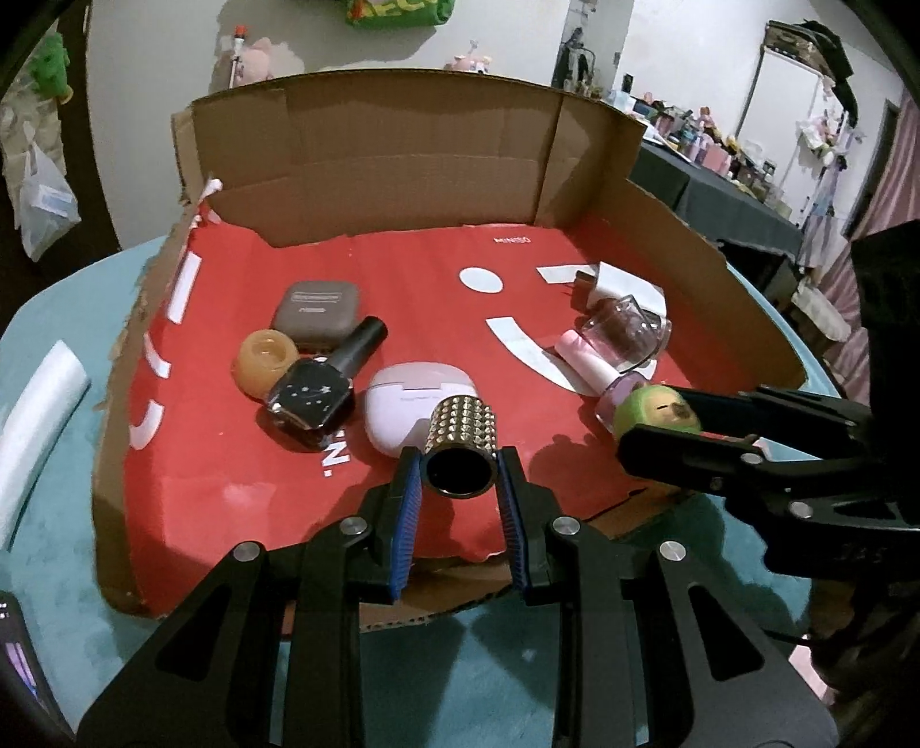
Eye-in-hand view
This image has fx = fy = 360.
For a two-finger grasp, how wide is the studded gold cylinder at (458, 463)? (in inches)
Answer: 0.9 in
Longest visible extent of the studded gold cylinder at (458, 463)? (in inches)
Answer: 1.5 in
Estimate the real-world distance between the cardboard tray at (317, 157) and the studded gold cylinder at (458, 463). (in inches)
Answer: 9.0 in
Which is nearest the camera out of the studded gold cylinder at (458, 463) and the cardboard tray at (317, 157)?
Answer: the studded gold cylinder
